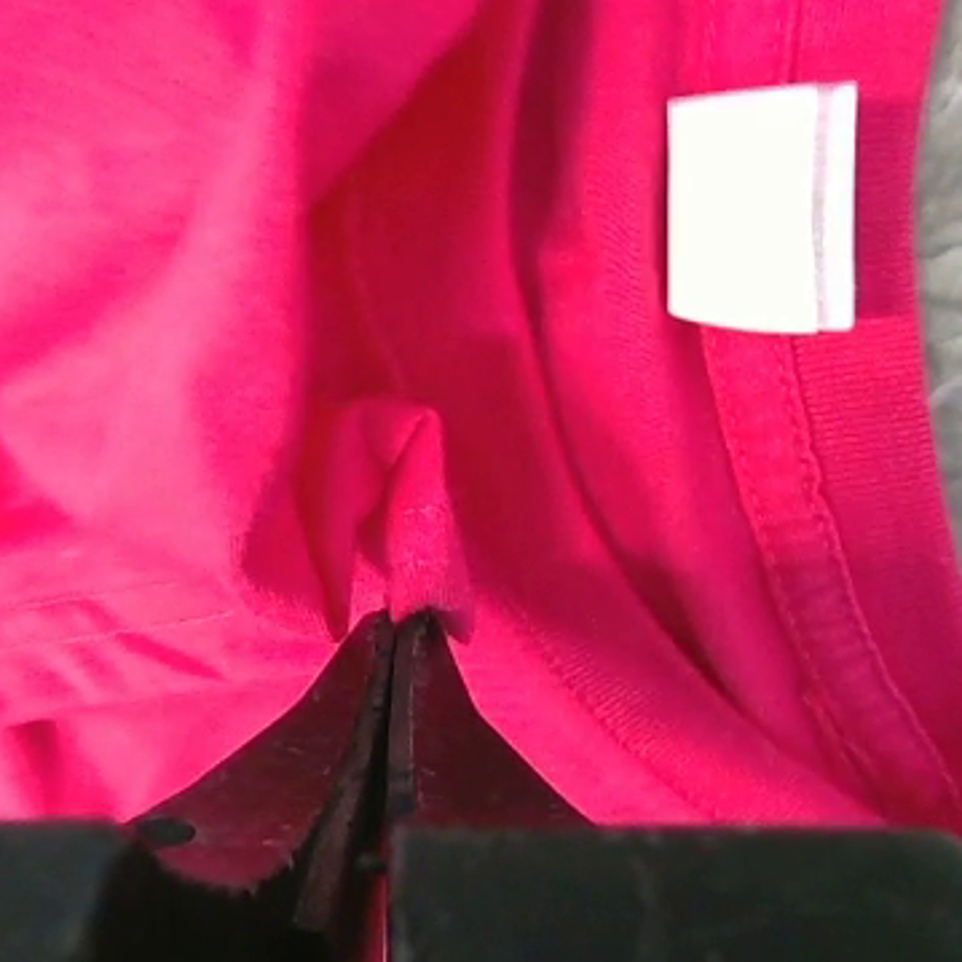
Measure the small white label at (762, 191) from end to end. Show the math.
Real span ~ 2.6 cm
Opposite edges: (762, 89), (762, 330)
Span in pixels = 330 - 89 = 241 px
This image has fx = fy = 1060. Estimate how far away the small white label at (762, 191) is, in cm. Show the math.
Depth = focal length * real span / span in pixels = 1060 * 2.6 / 241 = 11.4 cm
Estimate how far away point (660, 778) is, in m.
0.150
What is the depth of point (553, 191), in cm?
13.9
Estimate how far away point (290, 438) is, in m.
0.142
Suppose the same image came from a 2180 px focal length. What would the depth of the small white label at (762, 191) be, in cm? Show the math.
Depth = focal length * real span / span in pixels = 2180 * 2.6 / 241 = 23.5 cm
